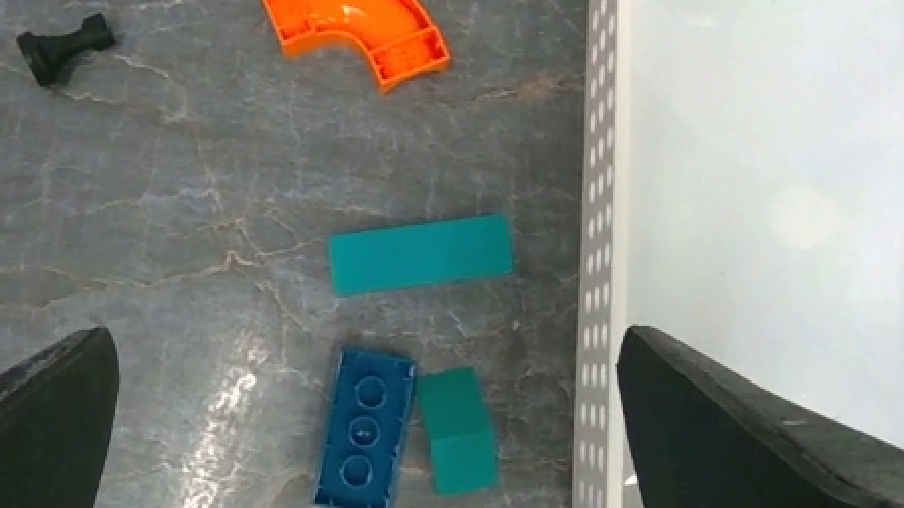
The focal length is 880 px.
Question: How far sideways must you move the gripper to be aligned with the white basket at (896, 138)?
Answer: Right: 23.2 centimetres

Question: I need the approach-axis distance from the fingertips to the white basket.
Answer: 19.7 centimetres

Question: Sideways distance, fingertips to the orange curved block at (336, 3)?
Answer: Left: 1.5 centimetres

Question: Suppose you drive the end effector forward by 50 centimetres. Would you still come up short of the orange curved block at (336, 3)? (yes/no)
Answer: No

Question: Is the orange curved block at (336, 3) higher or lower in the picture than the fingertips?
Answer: Higher

